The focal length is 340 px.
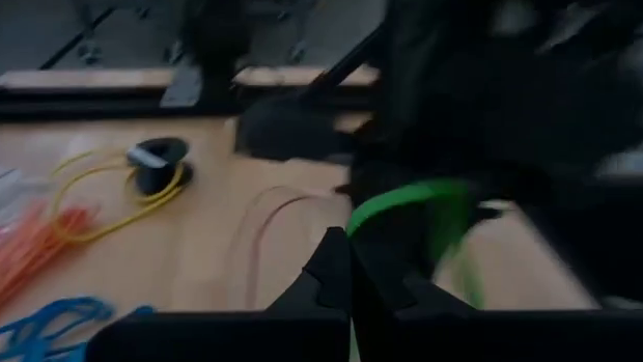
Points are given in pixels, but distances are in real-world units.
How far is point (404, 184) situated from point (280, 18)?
125.73 inches

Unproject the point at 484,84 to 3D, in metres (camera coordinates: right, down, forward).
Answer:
(0.064, -0.038, 0.130)

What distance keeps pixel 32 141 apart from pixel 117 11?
3.462 meters

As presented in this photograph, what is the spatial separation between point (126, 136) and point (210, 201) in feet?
0.627

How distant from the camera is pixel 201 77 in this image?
501mm

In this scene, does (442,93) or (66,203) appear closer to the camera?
(442,93)

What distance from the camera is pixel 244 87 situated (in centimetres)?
56.1

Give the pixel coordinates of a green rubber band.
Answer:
[410,194]

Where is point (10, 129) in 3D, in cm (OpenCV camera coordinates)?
(-43.1, -7.2, 46.0)

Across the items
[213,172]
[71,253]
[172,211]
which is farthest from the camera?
[213,172]

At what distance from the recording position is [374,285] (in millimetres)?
70

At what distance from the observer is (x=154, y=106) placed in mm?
496

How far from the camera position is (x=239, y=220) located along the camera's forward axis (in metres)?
0.359

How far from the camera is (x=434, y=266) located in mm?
166

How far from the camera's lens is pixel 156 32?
290.7 cm

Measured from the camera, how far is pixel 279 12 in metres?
2.896

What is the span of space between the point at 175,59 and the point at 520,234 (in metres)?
2.643

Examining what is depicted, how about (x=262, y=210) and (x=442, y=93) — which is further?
(x=262, y=210)
